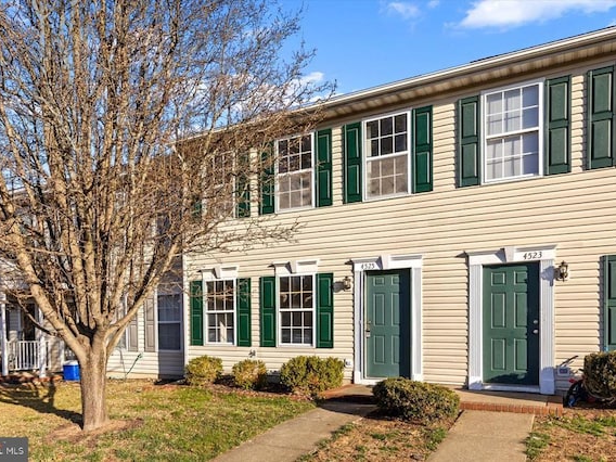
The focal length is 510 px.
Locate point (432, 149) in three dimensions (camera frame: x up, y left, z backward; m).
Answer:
(1.35, -2.05, -8.49)

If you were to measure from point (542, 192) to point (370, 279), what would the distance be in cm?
310

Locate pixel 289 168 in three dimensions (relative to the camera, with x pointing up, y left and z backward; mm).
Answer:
(1187, 362, -9730)

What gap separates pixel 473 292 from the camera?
8.01 meters

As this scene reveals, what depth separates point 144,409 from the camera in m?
7.75

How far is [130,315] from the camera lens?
6623 mm

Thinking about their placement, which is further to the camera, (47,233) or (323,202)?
(323,202)

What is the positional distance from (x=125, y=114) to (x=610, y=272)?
6682mm

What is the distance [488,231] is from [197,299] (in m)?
6.09

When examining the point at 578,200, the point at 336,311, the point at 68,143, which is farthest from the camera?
the point at 336,311

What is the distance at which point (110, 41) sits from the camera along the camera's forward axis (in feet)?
20.4

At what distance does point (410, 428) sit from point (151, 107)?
16.5ft

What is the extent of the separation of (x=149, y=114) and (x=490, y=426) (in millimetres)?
5590

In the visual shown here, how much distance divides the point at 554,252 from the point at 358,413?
365 centimetres

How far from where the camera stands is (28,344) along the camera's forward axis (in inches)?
543

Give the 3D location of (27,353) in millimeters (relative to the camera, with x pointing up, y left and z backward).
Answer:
(-3329, 7651, -13848)

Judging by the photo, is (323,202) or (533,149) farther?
(323,202)

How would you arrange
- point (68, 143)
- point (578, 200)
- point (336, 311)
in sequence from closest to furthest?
point (68, 143) → point (578, 200) → point (336, 311)

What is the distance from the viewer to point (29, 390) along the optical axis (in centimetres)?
1079

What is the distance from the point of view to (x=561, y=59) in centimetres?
734

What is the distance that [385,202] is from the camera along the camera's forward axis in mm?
8896

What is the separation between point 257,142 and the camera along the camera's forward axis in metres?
7.61

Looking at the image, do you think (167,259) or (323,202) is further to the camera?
(323,202)
